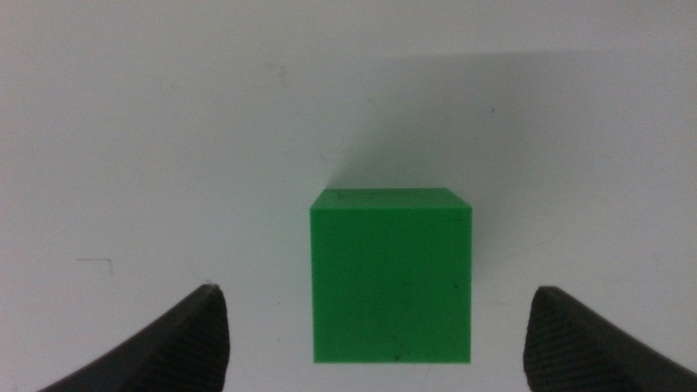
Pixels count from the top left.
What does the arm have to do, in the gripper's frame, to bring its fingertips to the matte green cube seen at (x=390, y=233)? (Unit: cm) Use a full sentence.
My fingers reach the matte green cube once I move 1cm to the right, 1cm up and 4cm forward.

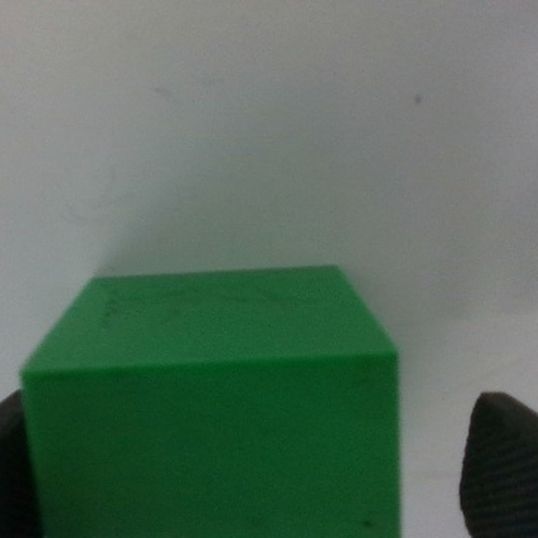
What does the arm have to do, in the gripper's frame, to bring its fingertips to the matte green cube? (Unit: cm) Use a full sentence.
My fingers reach the matte green cube once I move 1cm to the left, 2cm up and 2cm back.

